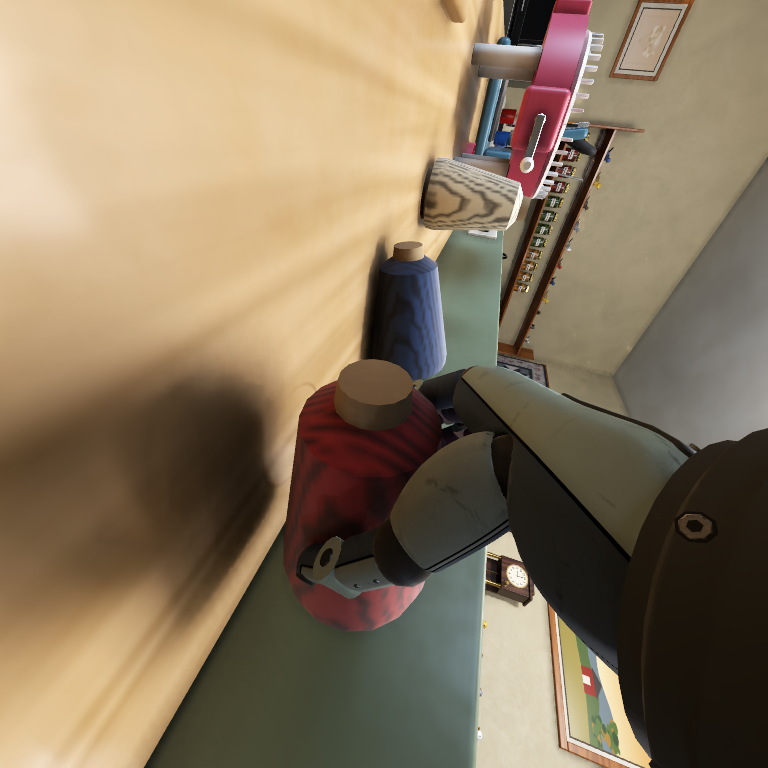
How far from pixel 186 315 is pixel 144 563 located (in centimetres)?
8.9

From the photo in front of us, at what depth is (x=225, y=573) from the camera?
17.0cm

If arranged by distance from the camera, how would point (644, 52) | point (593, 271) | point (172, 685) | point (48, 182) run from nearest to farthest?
point (48, 182) < point (172, 685) < point (644, 52) < point (593, 271)

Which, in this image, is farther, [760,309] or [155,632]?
[760,309]

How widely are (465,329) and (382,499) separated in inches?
17.07

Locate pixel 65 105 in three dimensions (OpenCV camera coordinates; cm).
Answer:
(-6.2, -5.4, 6.2)

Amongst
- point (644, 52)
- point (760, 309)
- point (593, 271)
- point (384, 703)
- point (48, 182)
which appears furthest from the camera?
point (593, 271)

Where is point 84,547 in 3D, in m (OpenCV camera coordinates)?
(-0.084, 0.046, 0.089)

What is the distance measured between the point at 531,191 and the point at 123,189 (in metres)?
0.647

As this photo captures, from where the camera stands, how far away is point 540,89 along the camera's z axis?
1.403ft

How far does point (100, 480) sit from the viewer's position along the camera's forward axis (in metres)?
0.089

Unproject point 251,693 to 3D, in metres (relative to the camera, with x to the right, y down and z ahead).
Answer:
(-0.071, 0.166, 0.170)

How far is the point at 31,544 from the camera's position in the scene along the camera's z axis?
0.076m

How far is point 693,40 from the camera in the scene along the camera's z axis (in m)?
2.003

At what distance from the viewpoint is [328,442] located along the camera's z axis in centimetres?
10.4

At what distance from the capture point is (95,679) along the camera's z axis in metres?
0.105

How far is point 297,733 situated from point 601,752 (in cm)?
199.7

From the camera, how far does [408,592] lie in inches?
5.76

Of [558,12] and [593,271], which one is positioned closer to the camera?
[558,12]

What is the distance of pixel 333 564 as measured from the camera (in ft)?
0.328

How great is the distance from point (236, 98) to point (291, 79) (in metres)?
0.036

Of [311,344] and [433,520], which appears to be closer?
[433,520]

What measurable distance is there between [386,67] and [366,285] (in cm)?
13.8
